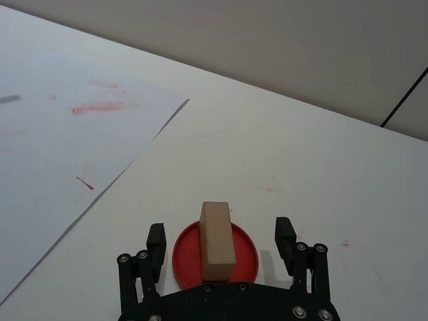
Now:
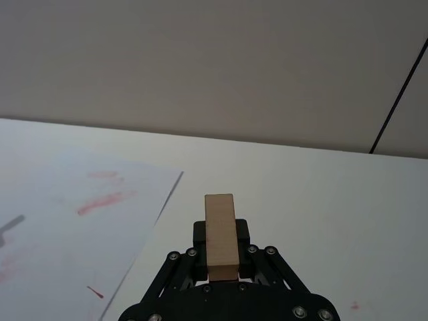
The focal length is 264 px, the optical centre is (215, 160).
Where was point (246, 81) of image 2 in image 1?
[277, 20]
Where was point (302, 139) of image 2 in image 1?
[315, 99]
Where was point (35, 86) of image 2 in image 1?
out of view
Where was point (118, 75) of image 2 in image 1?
out of view
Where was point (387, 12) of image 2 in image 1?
out of view
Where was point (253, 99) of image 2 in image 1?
[278, 43]
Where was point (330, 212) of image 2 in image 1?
[332, 165]
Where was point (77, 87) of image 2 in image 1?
out of view
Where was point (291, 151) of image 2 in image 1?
[303, 106]
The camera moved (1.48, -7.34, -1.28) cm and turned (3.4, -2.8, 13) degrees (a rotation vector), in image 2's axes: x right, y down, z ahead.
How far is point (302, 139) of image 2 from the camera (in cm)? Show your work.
Same point in image 1: (315, 99)
Lens distortion: small
With the camera's turn undone = (315, 99) rotated by (-3.4, 2.8, -13) degrees = (314, 92)
Shift in y = 92 − 139 = -47 px
Pixels from centre = 92 − 160 = -68 px
Depth = (focal length × move down − pixels from centre × move ahead) / shift = (264 × (-7.34) − (-68) × (-1.28)) / (-47) = (-1937.76 − 87.04) / (-47) = -2024.8 / (-47) = 43.1 cm
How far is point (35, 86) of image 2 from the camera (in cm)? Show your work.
Same point in image 1: out of view, so can't triangulate
Estimated depth ≈ 43.9 cm
